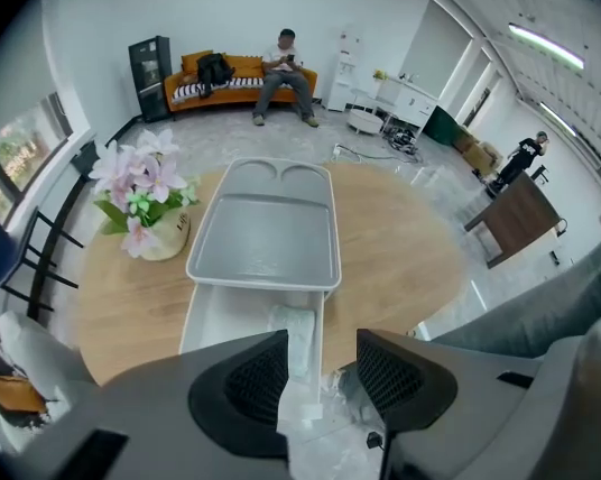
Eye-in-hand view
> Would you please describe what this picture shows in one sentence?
A gripper with dark fingers reaches towards a round wooden table holding a grey tray on a white container and a pot of pink and white flowers, in a white-walled room where one person sits on an orange sofa and another stands to the right.
> Say how far the surface at <166, 313> is from the surface at <335, 116>.
292.6 centimetres
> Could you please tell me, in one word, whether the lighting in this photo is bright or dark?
Bright
> How long would a straight line from the surface at <219, 334> to the point located at <210, 317> be?
3.1 centimetres
> How far does the point located at <210, 317> lie from the point of view of this shot?
24.5 centimetres
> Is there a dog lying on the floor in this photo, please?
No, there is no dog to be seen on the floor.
